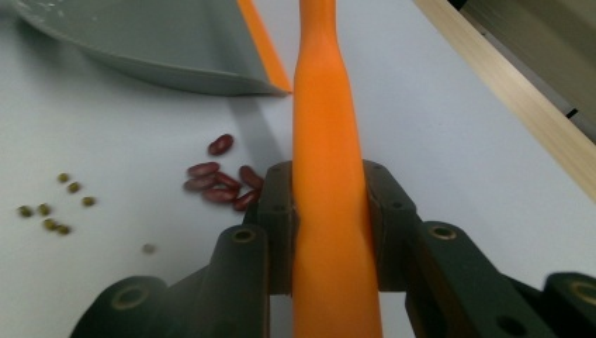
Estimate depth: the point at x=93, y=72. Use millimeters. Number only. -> 182
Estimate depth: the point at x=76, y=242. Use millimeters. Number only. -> 128
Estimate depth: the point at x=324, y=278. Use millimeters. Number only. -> 72
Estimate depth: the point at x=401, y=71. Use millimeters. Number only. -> 249
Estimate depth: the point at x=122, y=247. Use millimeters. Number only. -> 131
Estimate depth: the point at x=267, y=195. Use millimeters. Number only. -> 84
